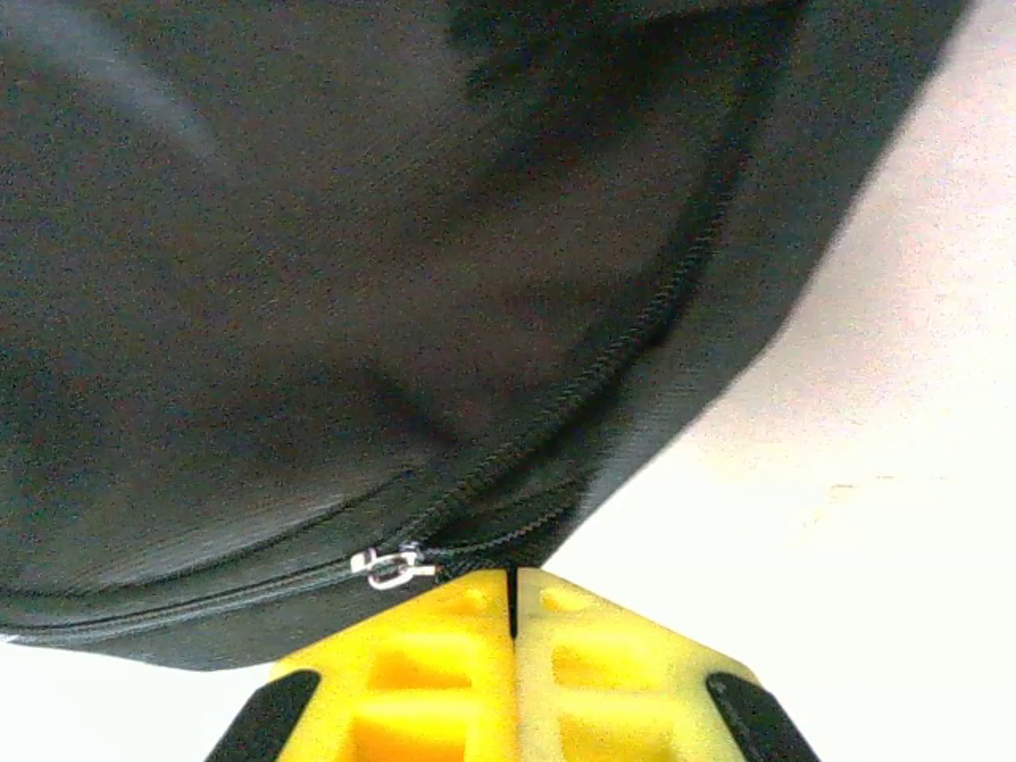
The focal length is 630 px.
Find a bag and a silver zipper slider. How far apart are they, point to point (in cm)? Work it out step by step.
Bag: at (375, 278), depth ≈ 14.9 cm
Silver zipper slider: at (392, 570), depth ≈ 11.9 cm
Offset across the image ≈ 6.1 cm
Depth offset = 14.9 − 11.9 = 3.0 cm
Total distance = √(offset across the image² + depth offset²) = √(6.1² + 3.0²) = 6.8 cm
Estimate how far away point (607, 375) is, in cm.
11.2
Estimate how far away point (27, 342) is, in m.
0.179
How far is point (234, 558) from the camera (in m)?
0.135
